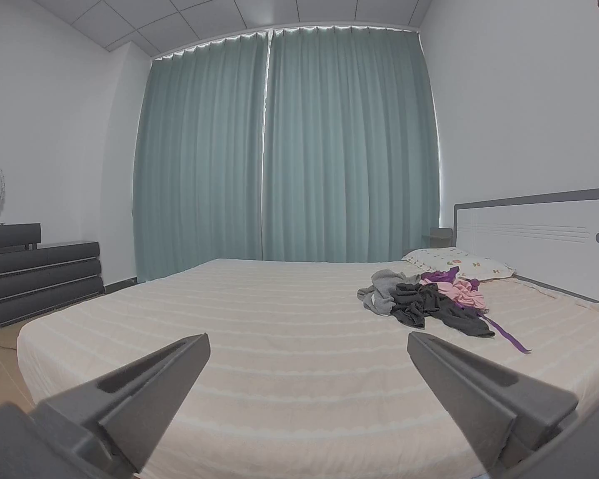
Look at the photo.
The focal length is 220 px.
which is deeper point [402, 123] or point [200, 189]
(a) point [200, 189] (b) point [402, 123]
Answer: a
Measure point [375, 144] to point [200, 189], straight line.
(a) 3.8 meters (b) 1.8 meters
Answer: b
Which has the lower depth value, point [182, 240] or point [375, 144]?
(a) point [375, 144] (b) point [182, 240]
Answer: a
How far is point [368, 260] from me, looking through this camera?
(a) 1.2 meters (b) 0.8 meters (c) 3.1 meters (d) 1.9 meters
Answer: d
